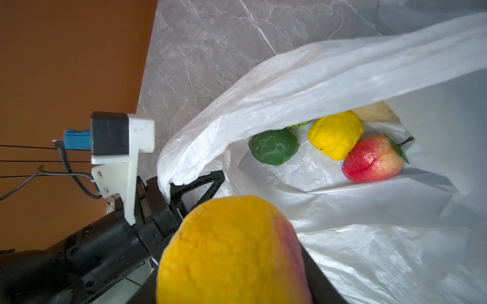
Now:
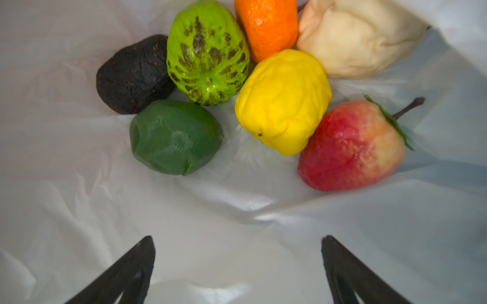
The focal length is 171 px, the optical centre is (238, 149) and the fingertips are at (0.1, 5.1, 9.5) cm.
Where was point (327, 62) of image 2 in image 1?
[360, 116]
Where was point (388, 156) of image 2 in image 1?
[389, 165]
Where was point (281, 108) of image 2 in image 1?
[333, 139]
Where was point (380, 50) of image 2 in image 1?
[388, 113]
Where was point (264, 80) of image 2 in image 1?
[325, 125]
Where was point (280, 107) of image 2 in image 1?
[333, 138]
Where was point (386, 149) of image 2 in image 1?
[388, 161]
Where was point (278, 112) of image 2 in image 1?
[332, 140]
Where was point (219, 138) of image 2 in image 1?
[297, 147]
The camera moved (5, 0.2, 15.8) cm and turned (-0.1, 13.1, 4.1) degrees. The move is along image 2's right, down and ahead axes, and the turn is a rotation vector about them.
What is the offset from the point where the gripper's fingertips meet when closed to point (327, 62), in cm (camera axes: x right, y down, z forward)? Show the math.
Match in image 1: (360, 116)
Lens distortion: small
With the camera's turn undone = (360, 116) rotated by (0.1, -13.1, -4.1) degrees = (306, 113)
Parallax in y = 113 - 62 = 51 px
Pixels from centre = 113 - 149 = -36 px
Depth = (focal length × move down - pixels from centre × move ahead) / parallax = (171 × 0.2 - (-36) × 15.8) / 51 = (34.2 - (-568.8)) / 51 = 603 / 51 = 11.8 cm
Right of the camera ≈ 6.2 cm
Down from the camera ≈ -5.6 cm
Offset = (right, down, depth) - fingertips = (6.2, -5.6, 11.8) - (0.1, 5.1, 9.5) = (6.1, -10.7, 2.3) cm
Between the fingers? no
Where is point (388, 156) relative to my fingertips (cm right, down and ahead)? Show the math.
Match in image 1: (389, 165)
Lens distortion: small
With the camera's turn undone = (389, 165) rotated by (0.1, -13.1, -4.1) degrees = (331, 154)
Parallax in x = 331 - 388 = -57 px
Pixels from centre = 331 - 238 = 93 px
Depth = (focal length × move right - pixels from centre × move ahead) / parallax = (171 × 5 - 93 × 15.8) / (-57) = (855 - 1469.4) / (-57) = -614.4 / (-57) = 10.8 cm
Right of the camera = (x - centre x) × depth / focal length = (388 - 238) × 10.8 / 171 = 9.5 cm
Down from the camera = (y - centre y) × depth / focal length = (156 - 149) × 10.8 / 171 = 0.4 cm
Offset = (right, down, depth) - fingertips = (9.5, 0.4, 10.8) - (0.1, 5.1, 9.5) = (9.4, -4.7, 1.3) cm
Between the fingers? no
